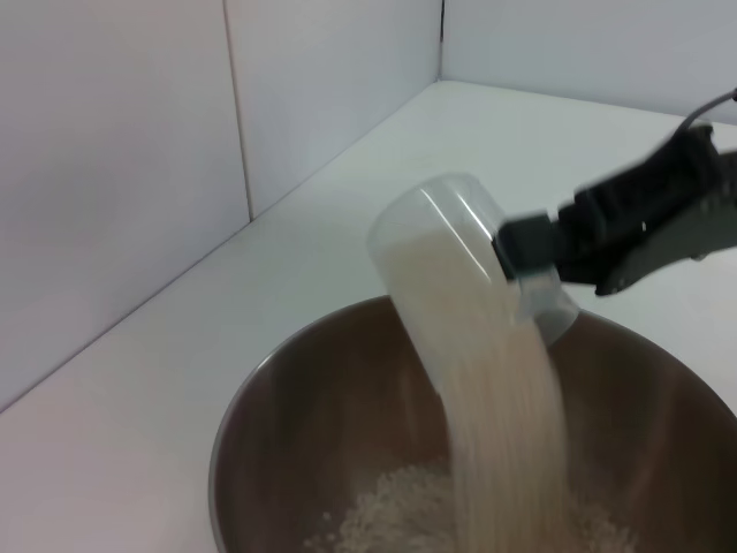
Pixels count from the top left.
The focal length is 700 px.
The point at column 59, row 32 is at a depth of 0.38 m.
Seen from the camera, the bowl seen at column 289, row 403 lies at a depth of 0.34 m.
Taking depth into account, the point at column 241, row 210 and the bowl seen at column 289, row 403 are 0.28 m apart.
The point at column 726, row 391 lies at roughly 0.43 m from the camera.
From the viewpoint, the point at column 184, row 154 is farther than the point at column 592, row 407 by approximately 0.14 m.
Measured from the camera, the point at column 99, row 298 is 0.47 m away.
The range from the camera to the point at column 116, row 379 is 0.45 m.
Going straight from the point at column 59, row 32 to the point at column 116, row 379 covers 0.21 m.
